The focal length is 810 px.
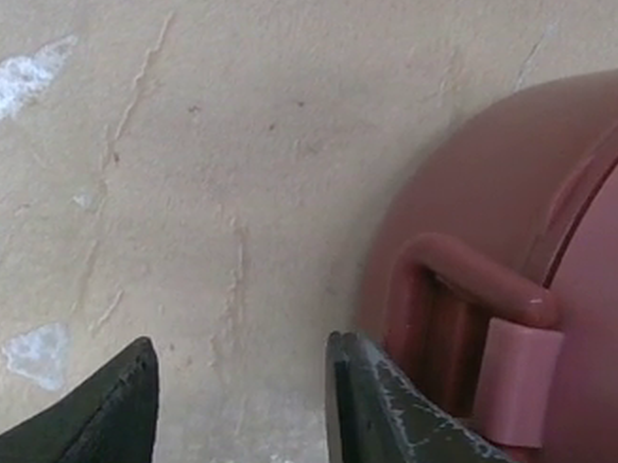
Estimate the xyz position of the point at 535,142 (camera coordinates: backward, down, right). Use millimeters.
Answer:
(-162, -18, 45)

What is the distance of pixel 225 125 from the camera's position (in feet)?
0.716

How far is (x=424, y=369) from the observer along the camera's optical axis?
151 mm

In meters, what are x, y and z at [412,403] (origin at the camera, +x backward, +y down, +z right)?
(-0.107, 0.022, 0.013)

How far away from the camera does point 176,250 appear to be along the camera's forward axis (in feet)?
0.714

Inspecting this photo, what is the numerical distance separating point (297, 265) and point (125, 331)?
0.050 meters

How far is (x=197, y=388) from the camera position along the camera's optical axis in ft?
0.732

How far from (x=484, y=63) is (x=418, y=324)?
0.368 feet

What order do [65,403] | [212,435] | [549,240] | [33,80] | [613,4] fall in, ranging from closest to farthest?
[65,403] → [549,240] → [33,80] → [212,435] → [613,4]

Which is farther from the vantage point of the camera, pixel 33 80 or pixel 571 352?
pixel 33 80

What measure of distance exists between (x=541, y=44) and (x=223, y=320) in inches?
4.91

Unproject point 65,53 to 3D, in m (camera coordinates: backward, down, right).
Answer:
(-0.205, -0.045, -0.062)

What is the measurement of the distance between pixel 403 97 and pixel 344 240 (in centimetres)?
4.4

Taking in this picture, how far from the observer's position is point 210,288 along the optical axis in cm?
22.1

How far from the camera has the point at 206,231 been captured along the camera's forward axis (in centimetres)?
22.0

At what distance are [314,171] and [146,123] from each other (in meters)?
0.048

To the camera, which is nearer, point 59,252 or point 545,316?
point 545,316

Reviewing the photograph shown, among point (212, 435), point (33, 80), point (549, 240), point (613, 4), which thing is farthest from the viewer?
point (613, 4)

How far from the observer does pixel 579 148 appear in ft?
0.469

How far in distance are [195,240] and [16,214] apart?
4.7 cm

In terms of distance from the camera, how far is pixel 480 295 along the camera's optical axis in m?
0.133

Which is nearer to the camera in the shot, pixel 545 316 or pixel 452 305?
pixel 545 316

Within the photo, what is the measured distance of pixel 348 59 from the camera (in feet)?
0.743
